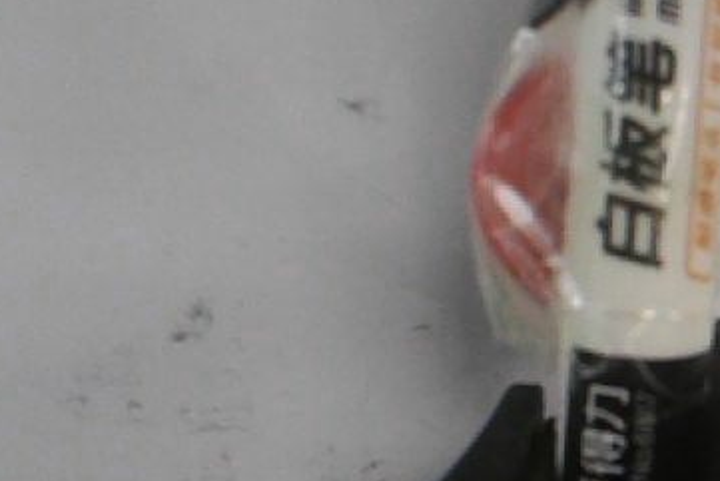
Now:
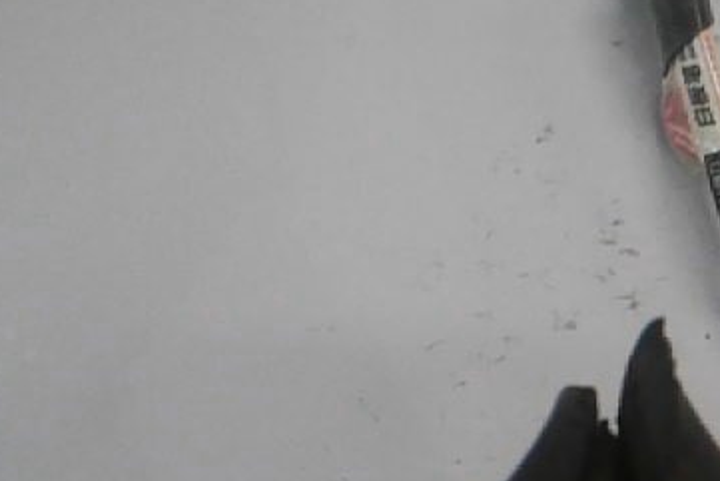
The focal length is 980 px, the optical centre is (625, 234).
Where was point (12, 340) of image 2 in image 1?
out of view
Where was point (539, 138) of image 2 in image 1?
[180, 335]
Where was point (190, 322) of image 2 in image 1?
out of view
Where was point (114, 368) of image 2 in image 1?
out of view
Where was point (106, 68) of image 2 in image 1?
out of view
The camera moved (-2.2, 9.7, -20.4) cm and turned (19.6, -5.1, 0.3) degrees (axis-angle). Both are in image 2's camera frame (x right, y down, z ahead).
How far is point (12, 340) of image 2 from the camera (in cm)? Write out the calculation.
Same point in image 1: out of view, so can't triangulate
Depth by eye ≈ 34.6 cm
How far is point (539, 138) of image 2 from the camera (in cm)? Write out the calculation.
Same point in image 1: (180, 335)
Lens distortion: small
With the camera's turn undone = (180, 335) rotated by (-19.6, 5.1, -0.3) degrees = (245, 692)
Disparity in y = 692 − 138 = 554 px
Pixels from centre = 692 − 234 = 458 px
Depth = (focal length × move down − pixels from centre × move ahead) ÷ disparity = (980 × 9.7 − 458 × (-20.4)) ÷ 554 = (9506 − (-9343.2)) ÷ 554 = 18849.2 ÷ 554 = 34.0 cm
